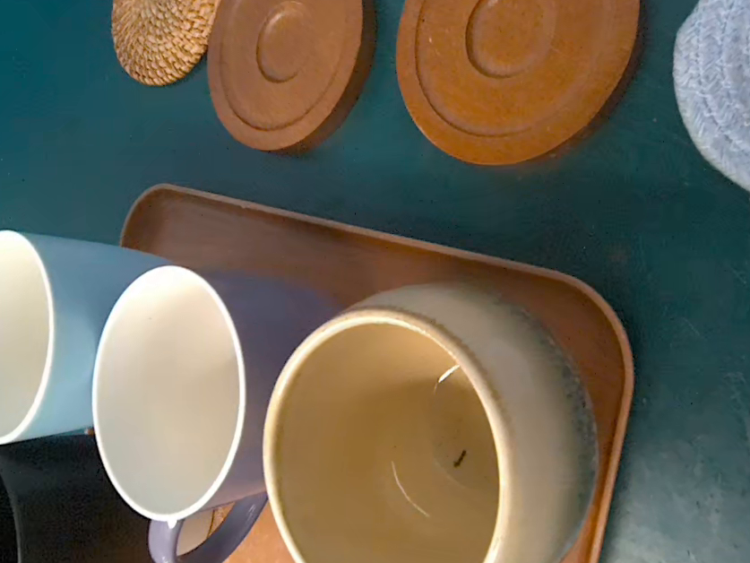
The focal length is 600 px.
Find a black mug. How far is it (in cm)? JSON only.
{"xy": [32, 541], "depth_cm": 23.7}
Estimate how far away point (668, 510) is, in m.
0.220
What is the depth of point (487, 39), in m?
0.265
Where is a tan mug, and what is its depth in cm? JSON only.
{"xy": [426, 428], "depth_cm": 25.3}
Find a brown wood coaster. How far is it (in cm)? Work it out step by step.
Position in the image: (522, 3)
Opposite edges: (400, 27), (637, 27)
Span in the image = 637 - 400 = 237 px
Actual span ≈ 10.7 cm
Depth = focal length · actual span / span in the image = 600 · 10.7 / 237 = 27.1 cm
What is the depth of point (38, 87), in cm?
44.9
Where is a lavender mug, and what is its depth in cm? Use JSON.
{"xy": [206, 331], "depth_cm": 26.6}
